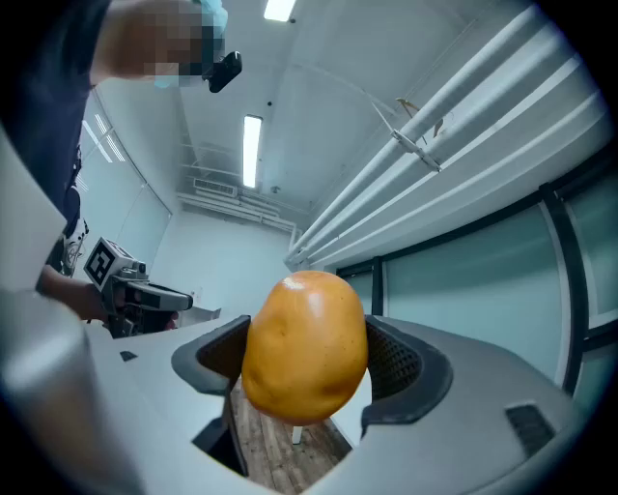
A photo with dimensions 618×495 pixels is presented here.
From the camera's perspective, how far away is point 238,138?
1986 millimetres

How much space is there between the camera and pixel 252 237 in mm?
3387

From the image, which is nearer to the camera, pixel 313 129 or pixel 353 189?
pixel 353 189

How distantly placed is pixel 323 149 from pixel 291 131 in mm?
580

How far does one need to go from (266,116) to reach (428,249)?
8.502 feet

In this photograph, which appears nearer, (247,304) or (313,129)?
(313,129)

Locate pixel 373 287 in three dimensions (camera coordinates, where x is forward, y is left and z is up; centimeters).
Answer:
(166.0, -79.5, -52.8)

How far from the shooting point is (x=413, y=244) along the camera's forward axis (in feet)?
4.211

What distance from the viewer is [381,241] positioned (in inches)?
54.59

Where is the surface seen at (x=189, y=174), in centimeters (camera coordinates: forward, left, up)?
(268.3, 279.4, 165.2)

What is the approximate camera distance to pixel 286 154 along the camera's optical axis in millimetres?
2233

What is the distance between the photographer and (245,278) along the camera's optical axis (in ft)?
9.971

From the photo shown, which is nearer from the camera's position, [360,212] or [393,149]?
[393,149]

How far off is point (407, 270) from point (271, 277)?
2746 mm

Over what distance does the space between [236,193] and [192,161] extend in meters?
1.262

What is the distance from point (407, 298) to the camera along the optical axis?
1.260m

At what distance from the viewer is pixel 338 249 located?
2.240m

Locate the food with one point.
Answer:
[304, 348]
